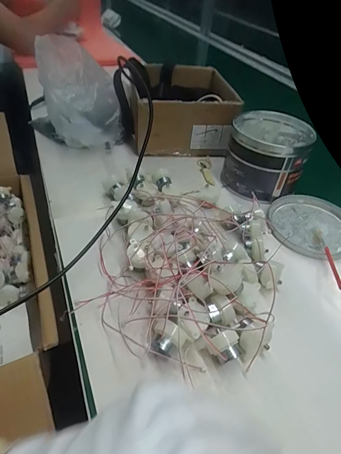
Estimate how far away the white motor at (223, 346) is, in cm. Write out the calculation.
Endpoints: (222, 330), (222, 364)
Physical size ≈ 3.2 cm
Size in the image = 364 - 330 = 34 px
Focal length ≈ 310 px
Distance from the camera = focal length * physical size / size in the image = 310 * 3.2 / 34 = 29.2 cm
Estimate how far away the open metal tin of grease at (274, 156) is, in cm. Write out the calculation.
Endpoints: (281, 112), (260, 201)
Physical size ≈ 15.3 cm
Size in the image = sqrt((281 - 260)^2 + (201 - 112)^2) = 91 px
Distance from the camera = focal length * physical size / size in the image = 310 * 15.3 / 91 = 52.1 cm
